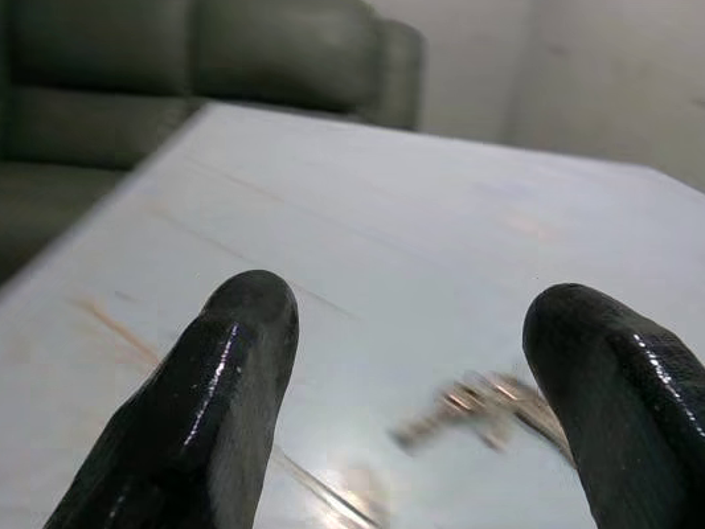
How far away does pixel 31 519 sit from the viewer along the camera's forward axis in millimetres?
188

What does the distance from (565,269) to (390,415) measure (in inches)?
10.23

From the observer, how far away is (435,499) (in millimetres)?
214

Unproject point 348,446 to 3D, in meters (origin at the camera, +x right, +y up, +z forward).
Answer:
(-0.001, -0.078, 0.234)

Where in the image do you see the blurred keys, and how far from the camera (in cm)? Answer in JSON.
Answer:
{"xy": [482, 406], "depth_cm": 26.7}

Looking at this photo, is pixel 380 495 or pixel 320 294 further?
pixel 320 294

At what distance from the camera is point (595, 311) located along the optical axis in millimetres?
83

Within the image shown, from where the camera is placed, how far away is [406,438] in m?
0.243

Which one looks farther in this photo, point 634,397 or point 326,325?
point 326,325

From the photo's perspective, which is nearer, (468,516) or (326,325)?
(468,516)

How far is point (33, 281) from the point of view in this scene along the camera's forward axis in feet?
1.065

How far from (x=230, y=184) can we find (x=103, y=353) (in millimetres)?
288

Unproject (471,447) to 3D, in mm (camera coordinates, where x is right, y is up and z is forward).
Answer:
(53, -82, 242)

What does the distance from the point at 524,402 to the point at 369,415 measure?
8.2cm

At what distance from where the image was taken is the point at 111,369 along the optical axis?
0.262 m

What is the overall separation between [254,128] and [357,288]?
50.0cm

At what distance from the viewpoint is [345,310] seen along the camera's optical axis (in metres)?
0.341

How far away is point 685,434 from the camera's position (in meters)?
0.059
